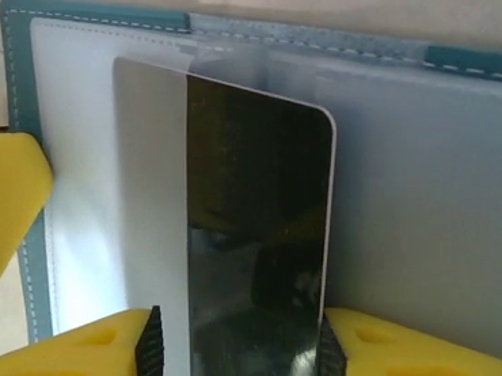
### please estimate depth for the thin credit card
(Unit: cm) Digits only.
9.3

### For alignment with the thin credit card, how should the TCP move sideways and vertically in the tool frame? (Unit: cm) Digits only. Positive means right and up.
0.3, 2.8

